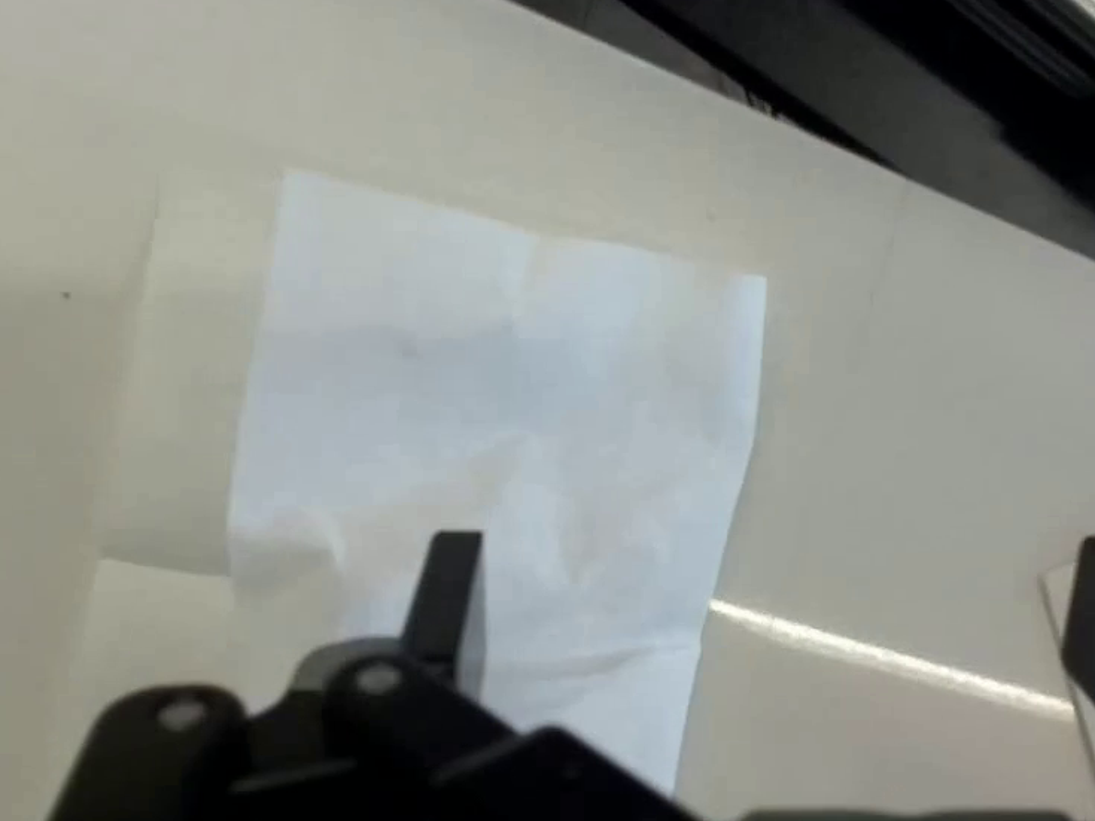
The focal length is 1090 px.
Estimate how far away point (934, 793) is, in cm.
25.9
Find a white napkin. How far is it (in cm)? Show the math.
Location: (504, 373)
Endpoints: (239, 425), (724, 537)
Apparent span = sqrt((724 - 239)^2 + (537 - 425)^2) = 498 px
Physical span ≈ 10.3 cm
Distance from the camera = focal length * physical span / apparent span = 1090 * 10.3 / 498 = 22.5 cm
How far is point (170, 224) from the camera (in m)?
0.199
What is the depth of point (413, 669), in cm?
11.8
